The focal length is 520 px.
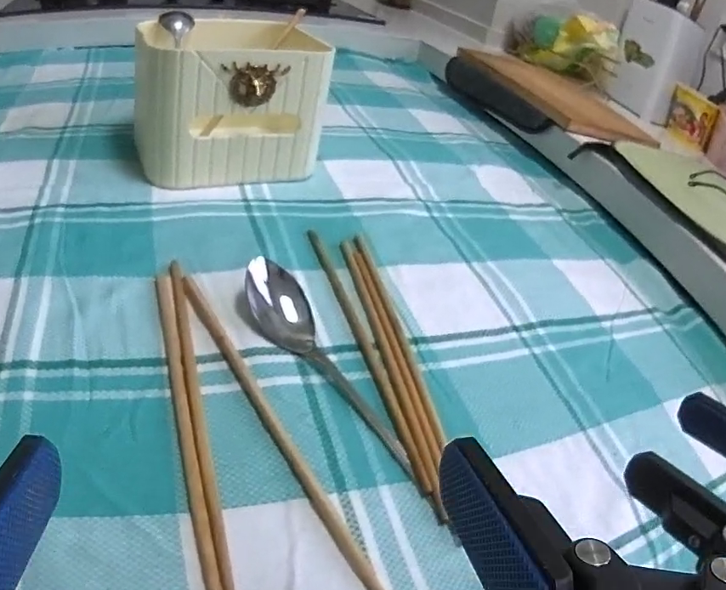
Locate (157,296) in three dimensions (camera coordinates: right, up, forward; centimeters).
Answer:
(-12.7, -0.1, 30.9)

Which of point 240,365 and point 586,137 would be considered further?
point 586,137

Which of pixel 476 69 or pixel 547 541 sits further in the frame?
pixel 476 69

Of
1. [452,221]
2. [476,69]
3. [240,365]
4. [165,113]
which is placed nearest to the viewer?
[240,365]

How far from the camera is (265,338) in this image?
0.996 ft

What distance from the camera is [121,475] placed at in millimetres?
212

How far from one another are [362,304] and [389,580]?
0.615 feet

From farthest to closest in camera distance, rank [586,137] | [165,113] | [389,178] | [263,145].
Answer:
[586,137] → [389,178] → [263,145] → [165,113]

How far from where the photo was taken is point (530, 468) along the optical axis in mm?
277

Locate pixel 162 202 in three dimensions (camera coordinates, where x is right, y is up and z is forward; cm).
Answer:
(-15.8, 7.5, 39.3)

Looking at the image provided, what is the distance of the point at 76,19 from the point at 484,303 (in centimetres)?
74.6

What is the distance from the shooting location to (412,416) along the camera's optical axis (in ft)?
0.92

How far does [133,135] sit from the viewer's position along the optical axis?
1.543ft

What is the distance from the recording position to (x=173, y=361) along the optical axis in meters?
0.27

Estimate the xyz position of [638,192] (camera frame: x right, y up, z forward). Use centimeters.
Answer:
(31.4, 11.1, 52.2)

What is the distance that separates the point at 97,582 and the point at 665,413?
1.237 ft

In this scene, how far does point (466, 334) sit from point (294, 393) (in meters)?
0.14

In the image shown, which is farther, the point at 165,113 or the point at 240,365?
the point at 165,113

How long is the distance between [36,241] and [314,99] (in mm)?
251

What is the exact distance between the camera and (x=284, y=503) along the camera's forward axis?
225mm

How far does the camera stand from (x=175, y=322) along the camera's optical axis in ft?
0.97

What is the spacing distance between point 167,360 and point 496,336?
8.73 inches

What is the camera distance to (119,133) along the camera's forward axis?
0.48 metres
